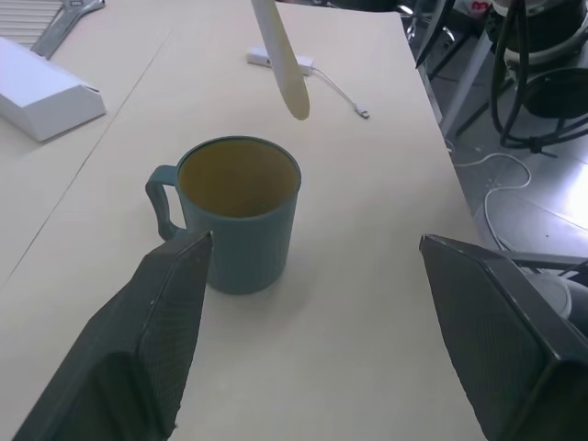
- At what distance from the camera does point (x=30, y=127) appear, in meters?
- roughly 0.389 m
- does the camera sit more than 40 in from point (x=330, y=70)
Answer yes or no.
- no
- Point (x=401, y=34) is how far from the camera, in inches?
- roughly 25.5 in
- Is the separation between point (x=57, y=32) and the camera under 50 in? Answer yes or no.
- yes
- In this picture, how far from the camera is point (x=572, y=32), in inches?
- roughly 10.9 in
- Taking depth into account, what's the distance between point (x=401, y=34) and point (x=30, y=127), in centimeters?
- roughly 59.3 cm
